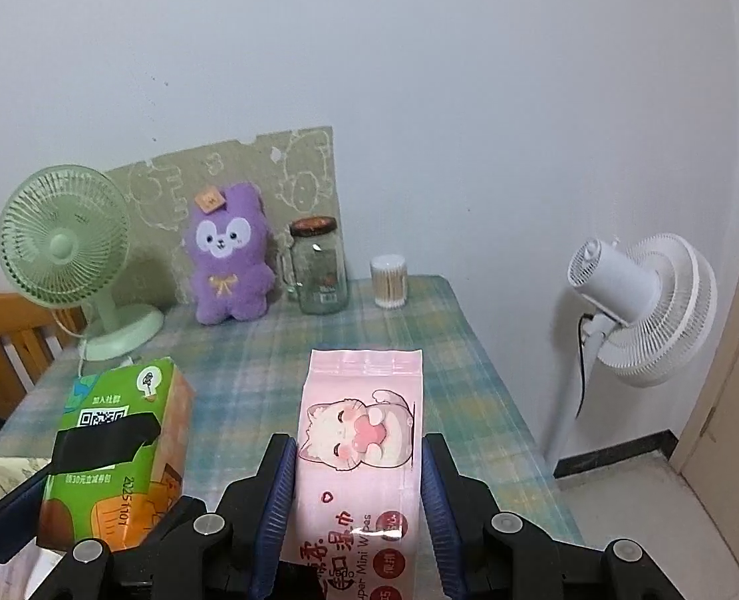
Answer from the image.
### Kindly provide the distance between the green pack at pixel (x=94, y=496) and the white standing fan at pixel (x=640, y=304). Write numbers in words.
seven hundred thirty-five millimetres

### how far away is the green pack at pixel (x=94, y=496) from the camera in this shot
Write numbers in words.
ninety-three millimetres

### Report the depth value at the white standing fan at pixel (x=640, y=304). Write numbers in words.
five hundred eighty-six millimetres

### Is point (x=517, y=267) nearer to the point the photo was taken from than point (x=197, y=68)?
nope

### For this image, determine the depth of point (x=265, y=546). Write numbers in words.
seventy millimetres

### Check: point (x=544, y=384) nearer than 2000 millimetres to camera?
yep

